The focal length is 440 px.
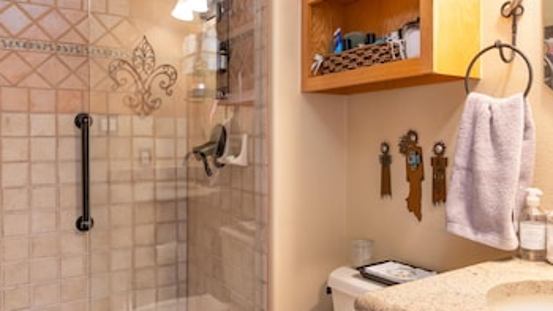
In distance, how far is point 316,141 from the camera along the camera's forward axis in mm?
1743

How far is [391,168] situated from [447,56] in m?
0.52

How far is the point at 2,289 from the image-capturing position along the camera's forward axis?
2.03m

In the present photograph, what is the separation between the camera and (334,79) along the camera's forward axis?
5.01ft

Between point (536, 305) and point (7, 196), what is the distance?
2.06m

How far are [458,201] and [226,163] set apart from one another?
1.00m

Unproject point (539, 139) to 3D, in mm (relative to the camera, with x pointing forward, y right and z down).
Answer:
(1135, 708, -43)

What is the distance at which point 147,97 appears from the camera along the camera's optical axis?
73.2 inches

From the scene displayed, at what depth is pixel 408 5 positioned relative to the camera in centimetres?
144

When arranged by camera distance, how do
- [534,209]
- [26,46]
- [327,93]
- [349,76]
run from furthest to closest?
[26,46]
[327,93]
[349,76]
[534,209]

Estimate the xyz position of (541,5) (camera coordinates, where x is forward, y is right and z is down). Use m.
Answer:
(1.11, 0.70, -0.40)

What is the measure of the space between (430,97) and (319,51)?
470 millimetres

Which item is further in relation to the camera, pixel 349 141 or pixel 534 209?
pixel 349 141

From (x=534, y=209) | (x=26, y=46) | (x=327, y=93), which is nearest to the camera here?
(x=534, y=209)

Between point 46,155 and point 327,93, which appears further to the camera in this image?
point 46,155

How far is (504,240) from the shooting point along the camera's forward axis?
3.53ft

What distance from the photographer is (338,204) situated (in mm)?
1805

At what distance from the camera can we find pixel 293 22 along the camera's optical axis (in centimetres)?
167

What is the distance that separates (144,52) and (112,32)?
0.15m

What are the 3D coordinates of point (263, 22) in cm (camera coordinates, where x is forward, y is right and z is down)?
(170, -5, -51)

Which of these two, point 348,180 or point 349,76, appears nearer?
point 349,76

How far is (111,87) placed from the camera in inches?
72.7

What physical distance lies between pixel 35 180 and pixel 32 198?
8cm
